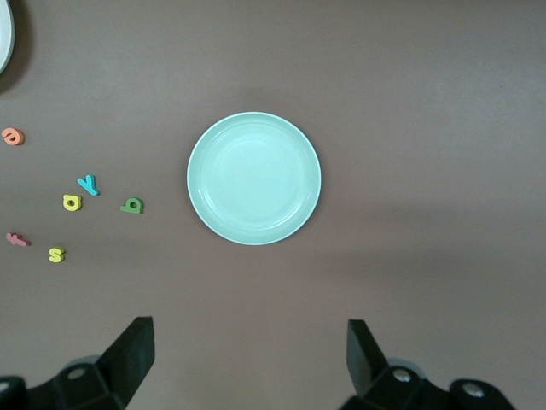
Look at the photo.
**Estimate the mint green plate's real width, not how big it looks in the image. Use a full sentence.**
To fit around the mint green plate, the fingers should spread 198 mm.

